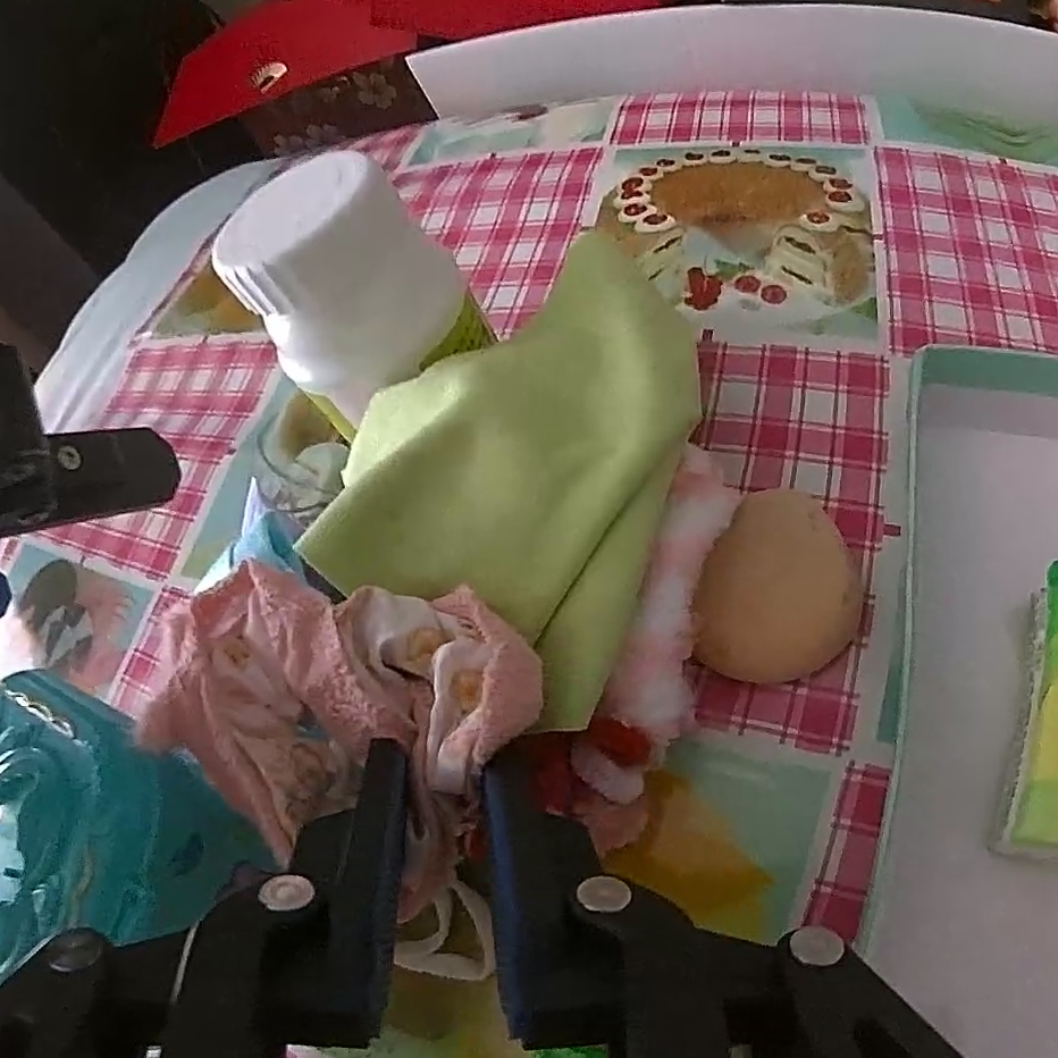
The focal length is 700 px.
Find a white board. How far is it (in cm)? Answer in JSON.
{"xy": [733, 60], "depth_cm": 27.1}
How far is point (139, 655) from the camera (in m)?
0.25
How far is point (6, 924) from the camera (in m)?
0.11
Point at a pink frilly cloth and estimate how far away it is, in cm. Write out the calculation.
Location: (279, 690)
Endpoints: (263, 836), (391, 593)
Apparent span = √((391 - 263)² + (836 - 593)²) = 275 px
Physical span ≈ 5.2 cm
Distance from the camera = focal length × physical span / apparent span = 700 × 5.2 / 275 = 13.2 cm
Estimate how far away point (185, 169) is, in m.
0.59
